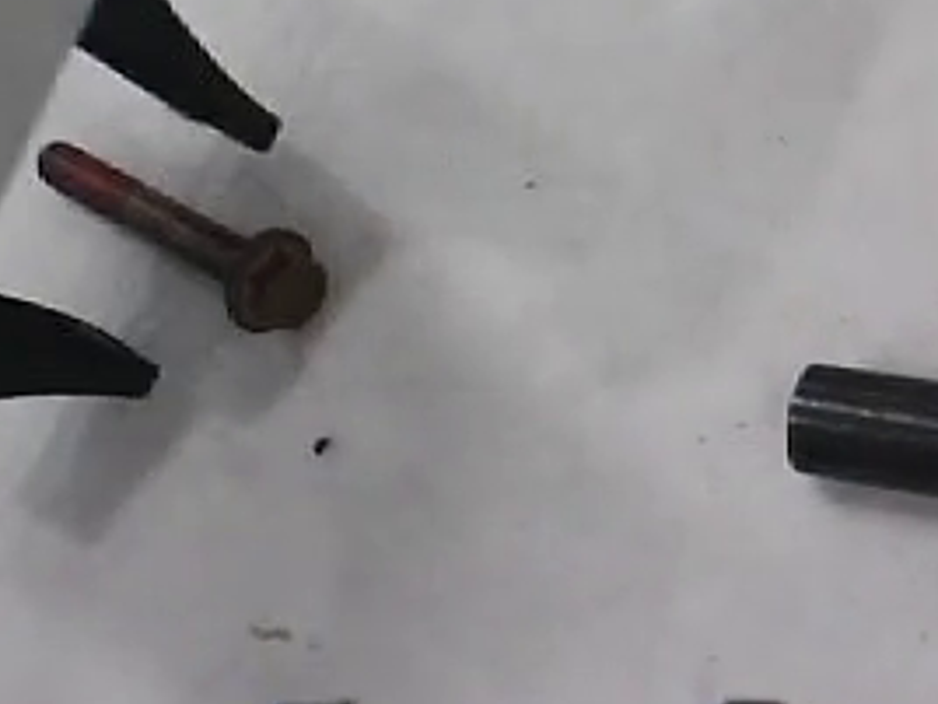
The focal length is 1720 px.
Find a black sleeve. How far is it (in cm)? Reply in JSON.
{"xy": [915, 439], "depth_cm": 25.6}
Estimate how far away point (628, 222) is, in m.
0.299
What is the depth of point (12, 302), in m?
0.291
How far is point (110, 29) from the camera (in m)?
0.285
